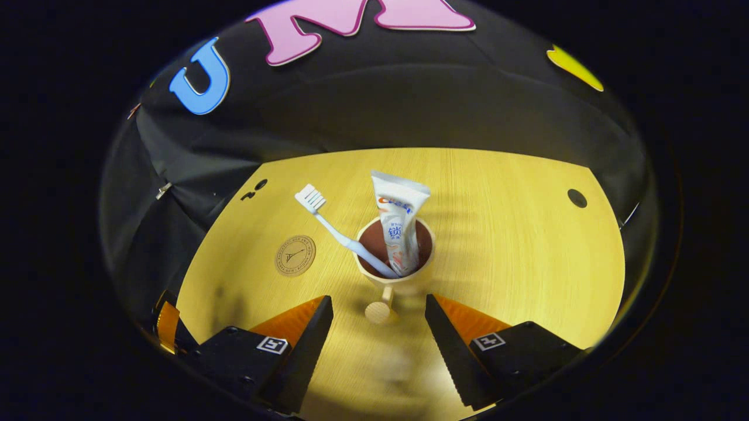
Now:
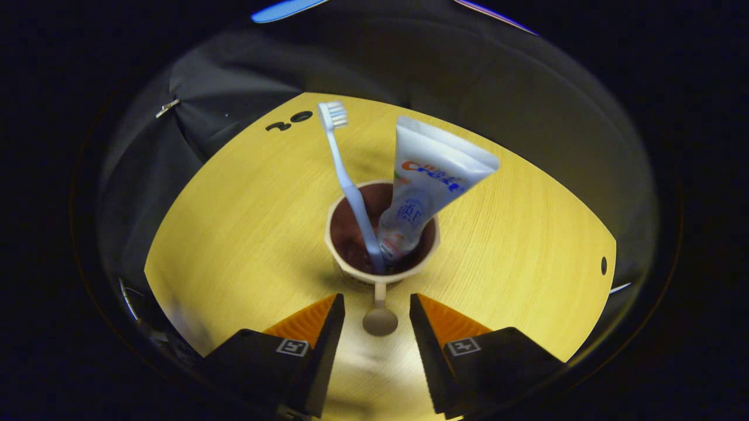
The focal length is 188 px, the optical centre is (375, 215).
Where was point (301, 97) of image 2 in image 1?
[260, 168]
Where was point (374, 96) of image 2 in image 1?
[299, 156]
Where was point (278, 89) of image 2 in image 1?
[242, 165]
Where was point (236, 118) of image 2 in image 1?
[222, 194]
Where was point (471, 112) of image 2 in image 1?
[352, 141]
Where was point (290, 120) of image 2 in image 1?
[255, 189]
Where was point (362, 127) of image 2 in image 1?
[291, 181]
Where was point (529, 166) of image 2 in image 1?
[418, 156]
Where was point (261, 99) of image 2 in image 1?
[234, 175]
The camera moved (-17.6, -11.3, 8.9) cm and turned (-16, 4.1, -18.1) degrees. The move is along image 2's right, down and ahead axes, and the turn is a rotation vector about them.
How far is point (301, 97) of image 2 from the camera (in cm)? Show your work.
In image 1: (260, 168)
Lens distortion: too large to triangulate
Depth by eye ≈ 40.1 cm
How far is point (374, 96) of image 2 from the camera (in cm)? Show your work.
In image 1: (299, 156)
Lens distortion: too large to triangulate
Depth by eye ≈ 35.5 cm
